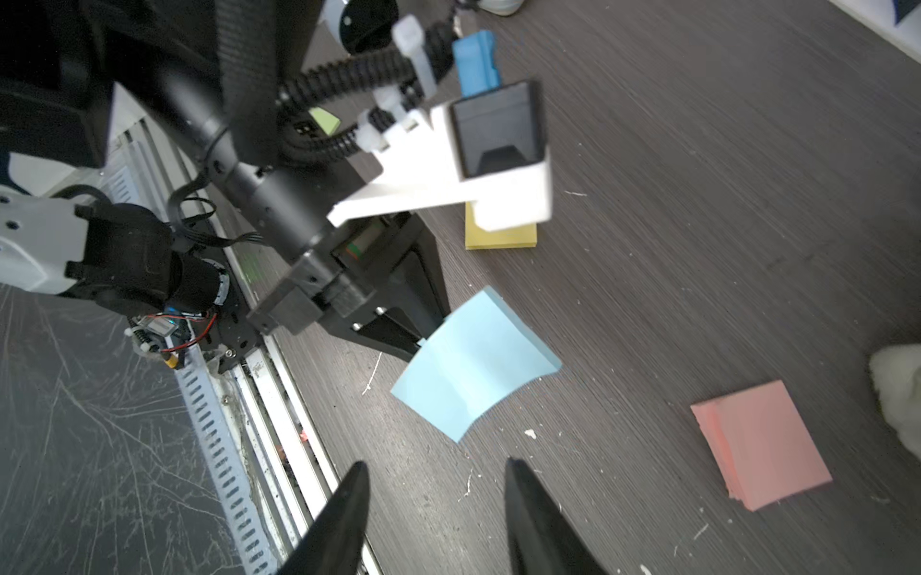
The curled blue page @ x=484, y=354 measures 1.8 in across.
The pink page @ x=769, y=460 has a depth from the camera of 10.4 in.
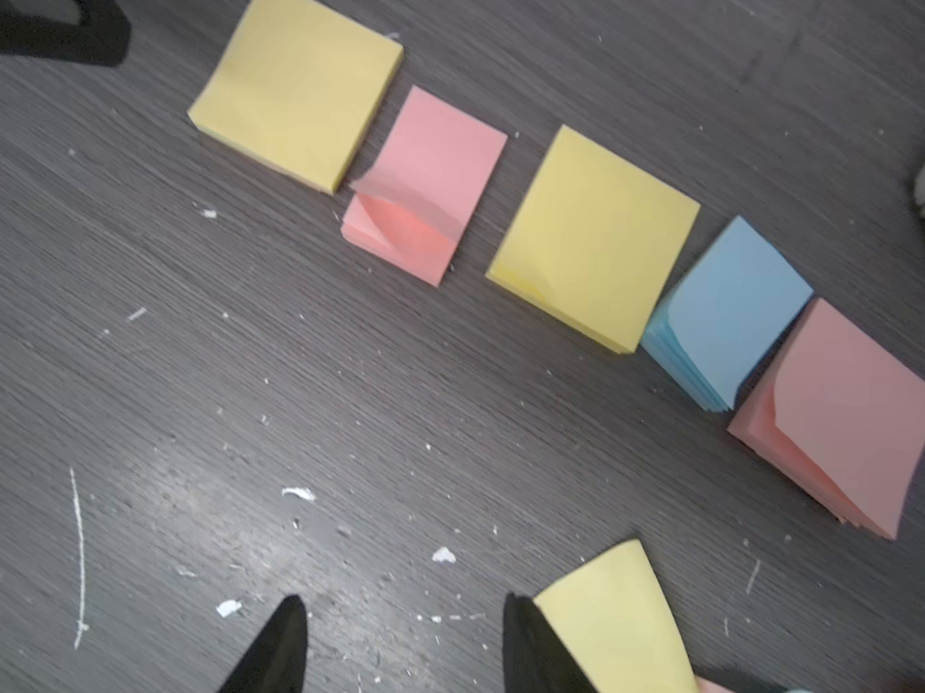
The pink page @ x=417, y=197 has a depth from the camera of 8.3 in.
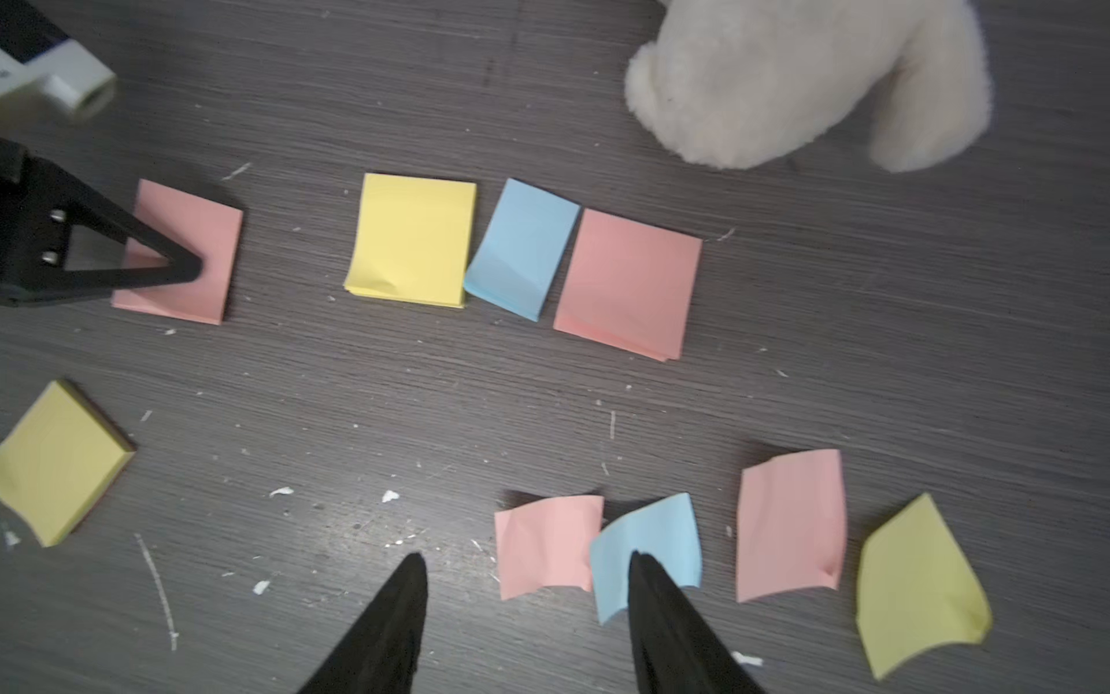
The curled pink page @ x=549, y=531 has a depth from the camera of 9.7 in.
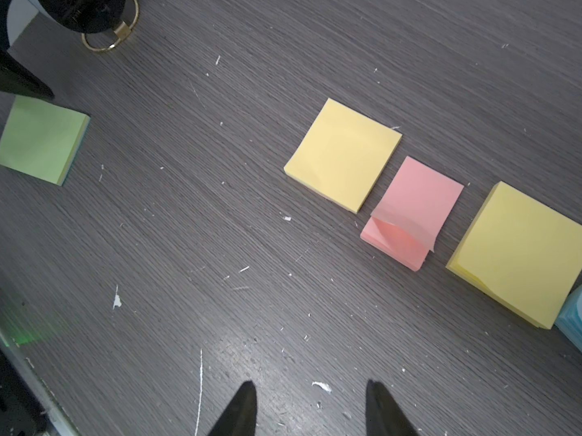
The pink page @ x=410, y=213 has a depth from the camera of 8.7 in.
